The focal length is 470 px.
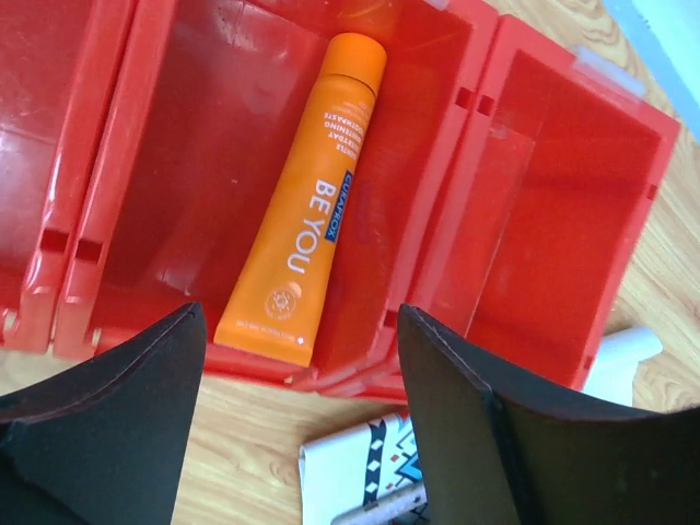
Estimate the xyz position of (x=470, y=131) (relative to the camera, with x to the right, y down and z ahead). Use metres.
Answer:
(0.045, -0.049, 0.182)

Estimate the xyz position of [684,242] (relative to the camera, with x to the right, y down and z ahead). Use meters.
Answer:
(0.258, -0.016, 0.390)

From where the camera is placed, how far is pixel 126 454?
0.082 metres

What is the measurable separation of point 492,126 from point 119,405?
258 mm

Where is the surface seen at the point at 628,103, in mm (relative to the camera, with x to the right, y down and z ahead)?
(123, -71, 219)

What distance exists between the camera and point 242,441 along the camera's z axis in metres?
0.258

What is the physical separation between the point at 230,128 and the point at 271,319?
0.092 metres

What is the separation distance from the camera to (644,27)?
1.074 feet

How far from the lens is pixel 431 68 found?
190 mm

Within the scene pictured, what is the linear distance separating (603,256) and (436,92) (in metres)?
0.129

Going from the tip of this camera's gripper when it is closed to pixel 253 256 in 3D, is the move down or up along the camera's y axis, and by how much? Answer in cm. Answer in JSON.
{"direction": "up", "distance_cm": 2.0}

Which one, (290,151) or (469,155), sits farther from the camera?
(290,151)

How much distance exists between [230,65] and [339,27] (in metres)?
0.052

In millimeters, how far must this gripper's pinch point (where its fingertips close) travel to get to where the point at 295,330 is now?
61

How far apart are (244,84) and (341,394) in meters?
0.154

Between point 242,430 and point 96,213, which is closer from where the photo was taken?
point 96,213

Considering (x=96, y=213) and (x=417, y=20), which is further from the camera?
(x=417, y=20)

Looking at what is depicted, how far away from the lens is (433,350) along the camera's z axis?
0.361 feet

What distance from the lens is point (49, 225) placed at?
128mm

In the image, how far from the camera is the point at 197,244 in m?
0.221

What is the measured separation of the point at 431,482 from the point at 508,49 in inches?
6.04

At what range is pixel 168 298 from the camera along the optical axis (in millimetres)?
219

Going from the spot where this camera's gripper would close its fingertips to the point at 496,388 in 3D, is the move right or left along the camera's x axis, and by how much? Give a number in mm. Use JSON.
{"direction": "right", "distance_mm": 46}

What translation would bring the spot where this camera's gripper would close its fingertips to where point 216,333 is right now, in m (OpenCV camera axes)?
(-0.035, 0.012, 0.044)

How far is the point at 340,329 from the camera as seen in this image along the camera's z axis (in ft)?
0.688

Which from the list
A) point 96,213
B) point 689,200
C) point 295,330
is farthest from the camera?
point 689,200

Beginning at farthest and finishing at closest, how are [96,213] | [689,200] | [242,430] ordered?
[689,200] > [242,430] > [96,213]
